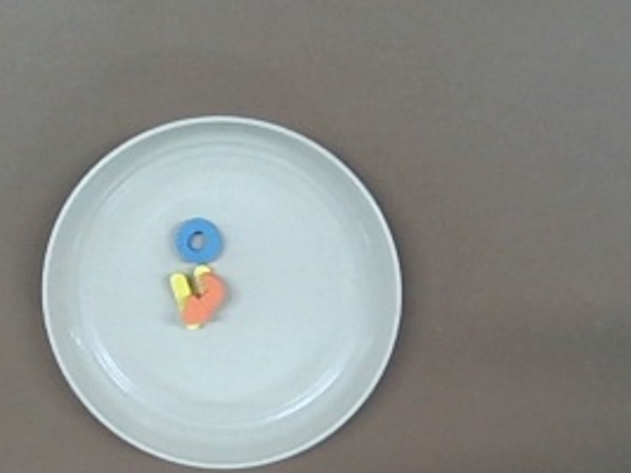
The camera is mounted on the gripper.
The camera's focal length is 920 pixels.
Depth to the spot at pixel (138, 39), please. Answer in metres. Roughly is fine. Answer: 0.51m
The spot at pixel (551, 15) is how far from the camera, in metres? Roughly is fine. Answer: 0.52m
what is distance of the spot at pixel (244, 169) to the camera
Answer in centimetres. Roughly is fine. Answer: 51cm
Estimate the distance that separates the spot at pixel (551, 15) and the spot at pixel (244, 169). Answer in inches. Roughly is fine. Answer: 7in
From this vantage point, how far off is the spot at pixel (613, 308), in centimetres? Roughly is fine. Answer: 54cm
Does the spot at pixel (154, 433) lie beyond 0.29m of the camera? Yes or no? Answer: yes
